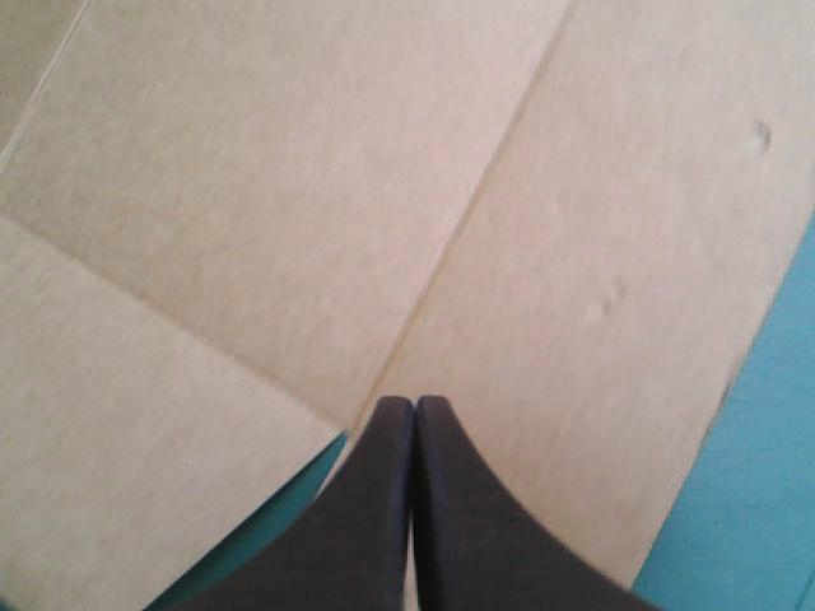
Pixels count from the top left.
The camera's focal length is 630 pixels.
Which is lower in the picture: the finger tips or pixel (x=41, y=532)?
pixel (x=41, y=532)
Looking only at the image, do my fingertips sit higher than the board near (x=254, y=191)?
no
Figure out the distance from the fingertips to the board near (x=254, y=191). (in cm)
15.3
